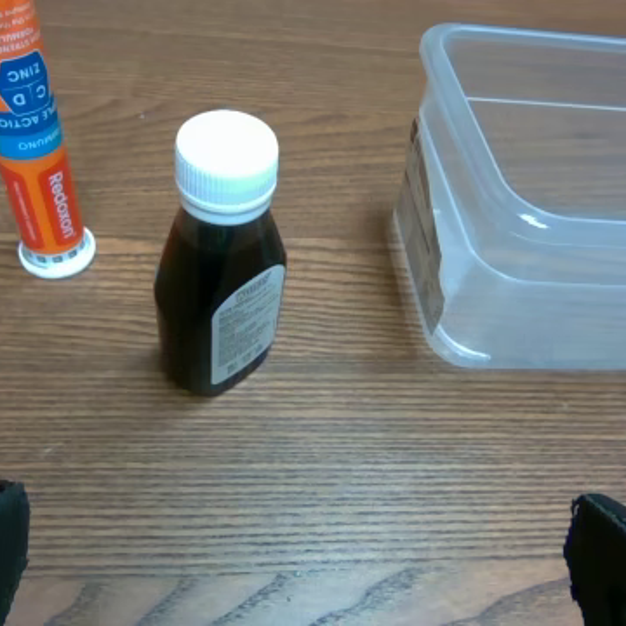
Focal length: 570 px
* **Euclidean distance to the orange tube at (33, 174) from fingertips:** 18.2 cm
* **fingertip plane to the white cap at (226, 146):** 9.1 cm
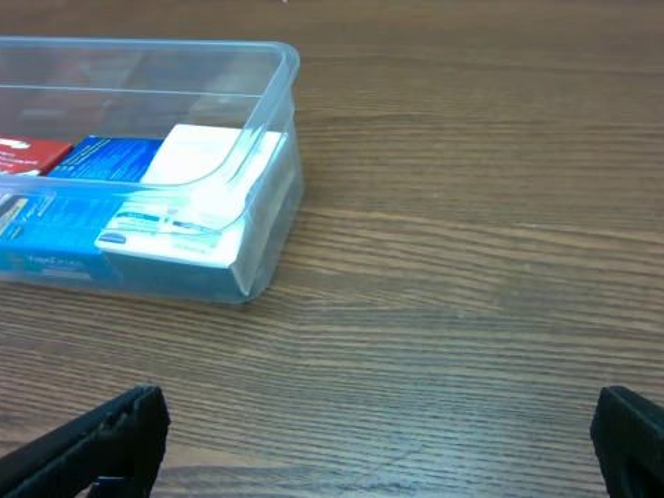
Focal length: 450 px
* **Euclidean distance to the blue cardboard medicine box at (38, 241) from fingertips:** 24.7 cm
